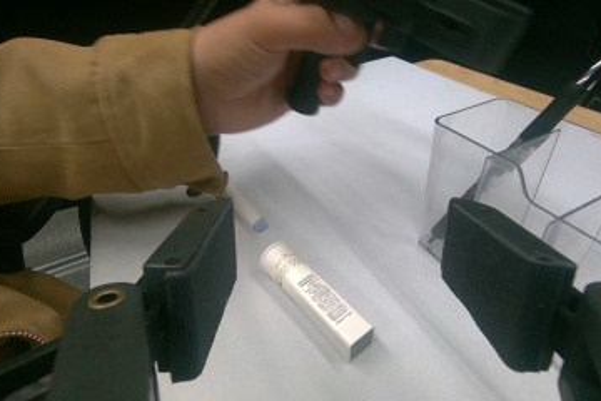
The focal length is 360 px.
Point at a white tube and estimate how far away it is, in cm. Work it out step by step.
Position in the image: (316, 296)
Edge pixels: (266, 249), (365, 349)
Apparent span = sqrt((365 - 266)**2 + (349 - 249)**2) = 141 px
Real span ~ 8.9 cm
Depth = focal length * real span / apparent span = 360 * 8.9 / 141 = 22.7 cm
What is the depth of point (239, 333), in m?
0.227
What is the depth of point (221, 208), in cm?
9.1
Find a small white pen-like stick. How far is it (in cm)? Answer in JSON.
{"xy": [246, 214], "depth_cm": 30.5}
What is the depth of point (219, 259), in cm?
8.2
